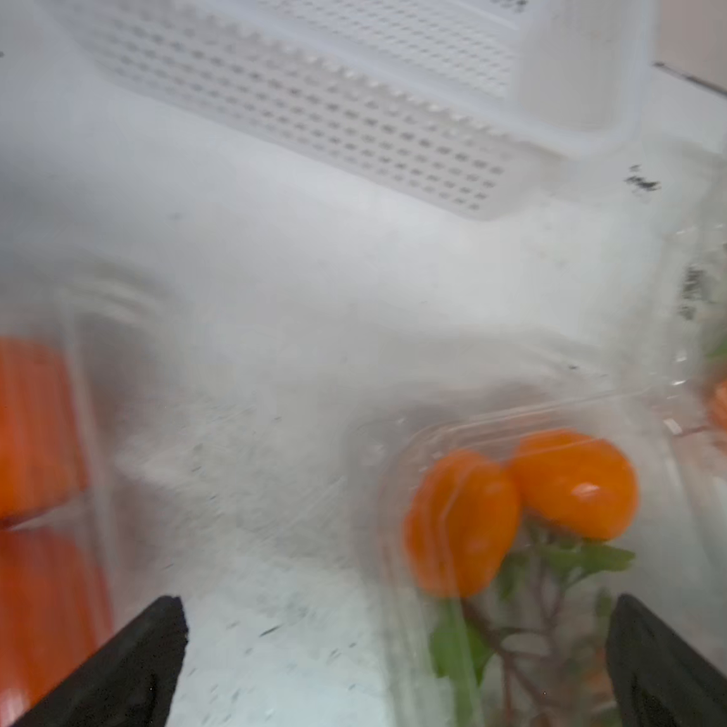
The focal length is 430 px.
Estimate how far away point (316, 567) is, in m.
0.216
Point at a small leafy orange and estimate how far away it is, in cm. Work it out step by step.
Location: (572, 484)
Edge pixels: (556, 524), (594, 438)
Size in pixels = √((594 − 556)² + (524 − 438)²) = 94 px
Real size ≈ 4.2 cm
Depth = focal length × real size / size in pixels = 430 × 4.2 / 94 = 19.2 cm
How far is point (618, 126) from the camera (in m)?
0.201
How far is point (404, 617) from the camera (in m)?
0.216
